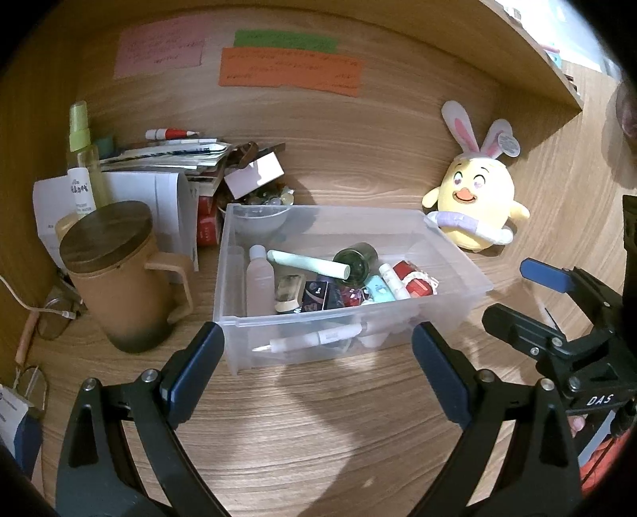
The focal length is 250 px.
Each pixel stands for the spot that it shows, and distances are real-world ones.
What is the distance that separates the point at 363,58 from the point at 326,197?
0.818 ft

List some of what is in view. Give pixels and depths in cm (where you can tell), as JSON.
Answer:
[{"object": "wood-grain tabletop", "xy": [319, 418], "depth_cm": 16.3}, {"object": "yellow-green spray bottle", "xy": [82, 159]}, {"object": "dark wooden lid", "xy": [107, 233]}, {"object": "white cap", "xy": [256, 252], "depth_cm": 28.0}, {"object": "pale mint tube", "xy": [309, 263], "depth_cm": 26.1}, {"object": "white pen", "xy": [315, 340], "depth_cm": 17.4}]

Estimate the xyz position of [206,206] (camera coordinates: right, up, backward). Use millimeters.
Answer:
(-132, 60, -263)

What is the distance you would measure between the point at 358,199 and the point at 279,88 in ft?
0.784

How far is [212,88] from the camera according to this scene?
0.260 meters

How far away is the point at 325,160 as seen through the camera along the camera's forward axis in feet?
1.235

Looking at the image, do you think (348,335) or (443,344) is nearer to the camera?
(443,344)

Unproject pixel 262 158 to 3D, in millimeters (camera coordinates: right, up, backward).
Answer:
(-70, 125, -284)

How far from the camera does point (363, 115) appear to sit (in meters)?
0.340

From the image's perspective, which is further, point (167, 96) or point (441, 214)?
point (441, 214)

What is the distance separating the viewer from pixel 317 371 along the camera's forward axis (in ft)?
0.649

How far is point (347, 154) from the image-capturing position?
1.239 feet

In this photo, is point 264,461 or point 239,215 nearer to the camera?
point 264,461

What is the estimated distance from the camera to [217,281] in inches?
6.34

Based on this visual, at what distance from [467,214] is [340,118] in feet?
0.845

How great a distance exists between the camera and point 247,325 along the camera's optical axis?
0.463 ft

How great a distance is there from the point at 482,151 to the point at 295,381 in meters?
0.474

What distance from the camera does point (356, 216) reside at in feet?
0.983
